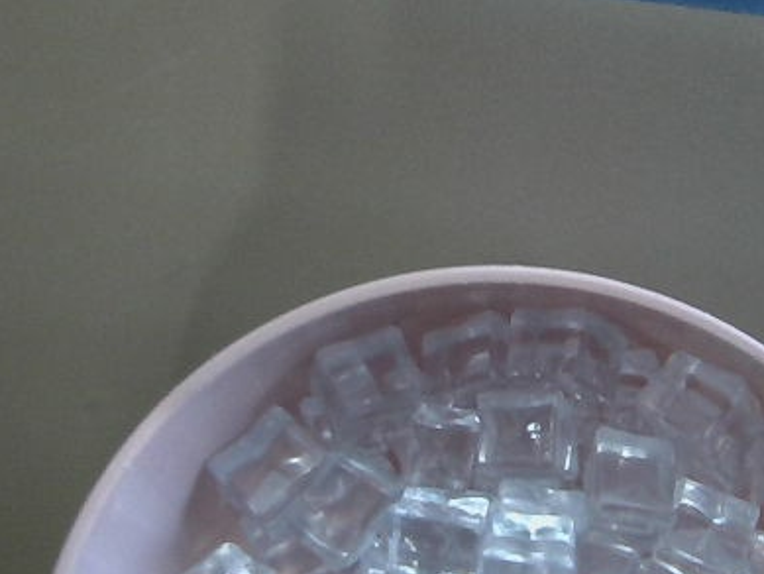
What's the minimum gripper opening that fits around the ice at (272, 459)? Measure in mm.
I'd put it at 27 mm.
